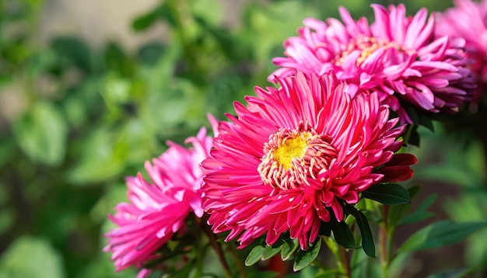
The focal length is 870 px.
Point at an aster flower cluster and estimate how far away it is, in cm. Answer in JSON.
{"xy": [384, 60], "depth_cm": 39.1}
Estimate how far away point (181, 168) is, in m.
0.42
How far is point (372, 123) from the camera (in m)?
0.35
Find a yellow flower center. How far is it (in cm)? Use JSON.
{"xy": [295, 157], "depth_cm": 37.0}
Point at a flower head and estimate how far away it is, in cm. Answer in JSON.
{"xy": [298, 159], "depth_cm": 36.5}
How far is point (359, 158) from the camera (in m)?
0.34
